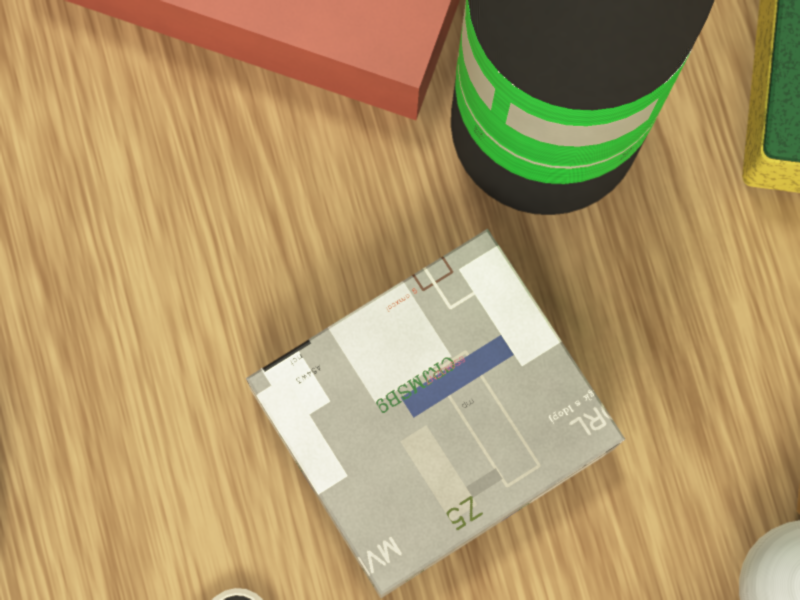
Point [140, 11] is how far from the box located at [434, 412], in centimetres? Reply in plain English.
As the crow flies, the box located at [434, 412] to point [140, 11] is 15.4 centimetres.
Could you figure out which of point [322, 16] and point [557, 116] is farther away? Reply in plain English.
For point [322, 16] versus point [557, 116], the deeper object is point [322, 16].
Give me the depth of the box located at [434, 412]. [centimetres] Reply in plain English.
The image puts the box located at [434, 412] at a depth of 56.2 centimetres.
